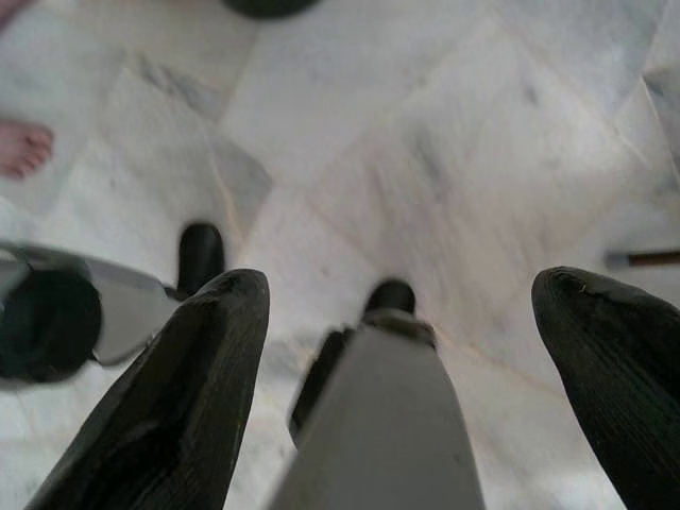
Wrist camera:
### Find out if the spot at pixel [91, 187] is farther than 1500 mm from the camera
No

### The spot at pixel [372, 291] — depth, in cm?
Approx. 62.5 cm

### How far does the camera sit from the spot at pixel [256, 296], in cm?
Approx. 9.1 cm

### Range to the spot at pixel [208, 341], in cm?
Approx. 6.8 cm

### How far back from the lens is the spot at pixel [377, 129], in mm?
Approx. 632 mm

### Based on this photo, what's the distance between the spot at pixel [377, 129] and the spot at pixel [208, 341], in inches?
Approx. 23.8 in

